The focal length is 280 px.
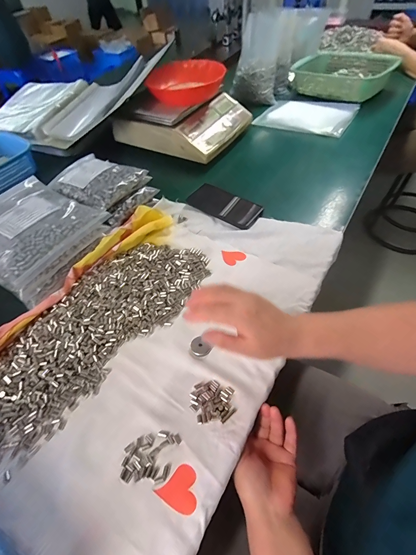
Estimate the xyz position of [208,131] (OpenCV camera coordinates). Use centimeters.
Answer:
(0.2, -38.8, 75.0)

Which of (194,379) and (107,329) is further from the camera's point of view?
(107,329)

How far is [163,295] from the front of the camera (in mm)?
481

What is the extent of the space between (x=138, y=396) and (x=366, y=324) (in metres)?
0.306

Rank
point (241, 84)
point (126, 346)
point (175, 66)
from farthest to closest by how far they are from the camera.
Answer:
point (241, 84), point (175, 66), point (126, 346)

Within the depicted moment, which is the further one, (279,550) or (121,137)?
(121,137)

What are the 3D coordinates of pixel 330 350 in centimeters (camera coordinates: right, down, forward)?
(14.5, 8.6, 33.2)

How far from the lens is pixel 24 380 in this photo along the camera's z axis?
0.397m

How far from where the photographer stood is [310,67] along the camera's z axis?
0.987m

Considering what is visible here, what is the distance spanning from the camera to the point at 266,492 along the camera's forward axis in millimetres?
319

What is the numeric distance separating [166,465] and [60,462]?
130mm

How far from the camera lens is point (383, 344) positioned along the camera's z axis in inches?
12.74

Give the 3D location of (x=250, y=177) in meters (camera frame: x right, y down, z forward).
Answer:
(0.113, -0.268, 0.756)

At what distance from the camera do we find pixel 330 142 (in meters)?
0.762

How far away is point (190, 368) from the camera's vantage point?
401mm

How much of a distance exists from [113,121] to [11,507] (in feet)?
2.798

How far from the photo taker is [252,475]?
33.0 centimetres

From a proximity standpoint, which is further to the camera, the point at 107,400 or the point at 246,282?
the point at 246,282

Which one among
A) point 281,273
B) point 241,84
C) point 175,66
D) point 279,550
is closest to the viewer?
point 279,550

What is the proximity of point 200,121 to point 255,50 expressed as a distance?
1.307 ft

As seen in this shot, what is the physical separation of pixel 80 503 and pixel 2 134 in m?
0.921

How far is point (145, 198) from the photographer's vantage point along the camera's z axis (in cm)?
60.6

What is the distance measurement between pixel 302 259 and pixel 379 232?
1.183 meters
